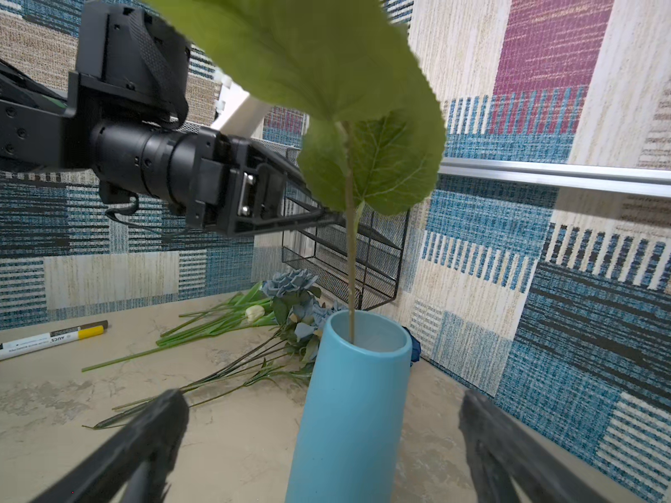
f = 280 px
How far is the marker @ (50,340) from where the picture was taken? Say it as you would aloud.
forty-six centimetres
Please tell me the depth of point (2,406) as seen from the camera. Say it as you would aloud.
thirty-five centimetres
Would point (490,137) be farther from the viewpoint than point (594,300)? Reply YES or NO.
YES
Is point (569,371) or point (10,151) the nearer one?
point (10,151)
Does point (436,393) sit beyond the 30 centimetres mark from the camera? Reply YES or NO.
YES
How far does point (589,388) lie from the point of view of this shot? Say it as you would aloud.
forty-six centimetres
